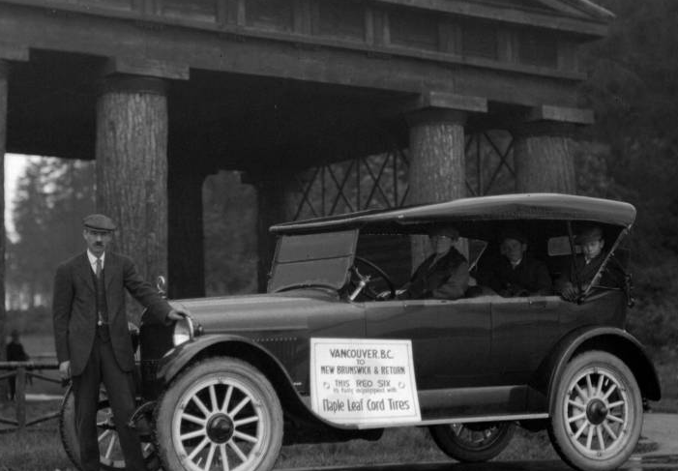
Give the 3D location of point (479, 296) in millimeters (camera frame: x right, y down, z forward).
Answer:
(1034, 449, 10405)

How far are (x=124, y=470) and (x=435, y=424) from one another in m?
2.24

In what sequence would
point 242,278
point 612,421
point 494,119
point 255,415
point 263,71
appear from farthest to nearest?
point 242,278 > point 494,119 > point 263,71 > point 612,421 > point 255,415

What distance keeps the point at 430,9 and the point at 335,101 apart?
244 cm

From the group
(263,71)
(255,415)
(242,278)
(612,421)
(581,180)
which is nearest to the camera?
(255,415)

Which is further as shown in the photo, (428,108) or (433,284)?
(428,108)

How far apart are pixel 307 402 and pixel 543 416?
202 cm

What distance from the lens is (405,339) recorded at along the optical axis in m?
9.90

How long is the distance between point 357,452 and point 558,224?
3.00m

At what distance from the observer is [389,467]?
11310 mm

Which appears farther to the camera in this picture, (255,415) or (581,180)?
(581,180)

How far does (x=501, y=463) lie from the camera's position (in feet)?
37.9

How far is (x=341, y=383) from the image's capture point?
9531 millimetres

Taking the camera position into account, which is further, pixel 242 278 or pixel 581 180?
pixel 242 278

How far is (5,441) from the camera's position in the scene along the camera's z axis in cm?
1375

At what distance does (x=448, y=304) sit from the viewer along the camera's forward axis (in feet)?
33.3

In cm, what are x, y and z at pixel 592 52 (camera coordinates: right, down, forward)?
(842, -609, 4674)

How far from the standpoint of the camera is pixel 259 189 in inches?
1230

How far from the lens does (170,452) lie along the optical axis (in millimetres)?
8607

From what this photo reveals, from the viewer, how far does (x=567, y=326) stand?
10.7m

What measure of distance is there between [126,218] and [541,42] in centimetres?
868

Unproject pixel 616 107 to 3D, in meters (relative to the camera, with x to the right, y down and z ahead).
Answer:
(8.84, -4.09, 44.96)

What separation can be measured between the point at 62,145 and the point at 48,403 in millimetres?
10316
